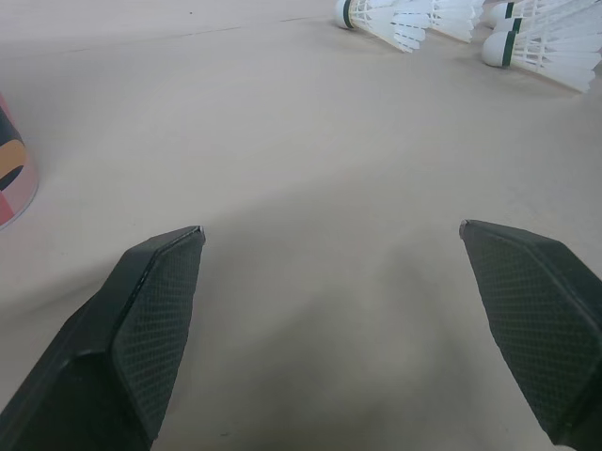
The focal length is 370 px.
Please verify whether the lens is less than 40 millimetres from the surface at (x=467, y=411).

No

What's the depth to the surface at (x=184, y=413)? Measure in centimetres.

7.6 centimetres

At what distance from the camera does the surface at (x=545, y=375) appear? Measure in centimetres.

6.7 centimetres

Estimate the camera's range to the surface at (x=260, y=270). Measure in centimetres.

11.3 centimetres

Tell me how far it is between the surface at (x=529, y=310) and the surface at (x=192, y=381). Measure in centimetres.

7.2 centimetres

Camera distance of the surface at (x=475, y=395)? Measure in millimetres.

86 millimetres

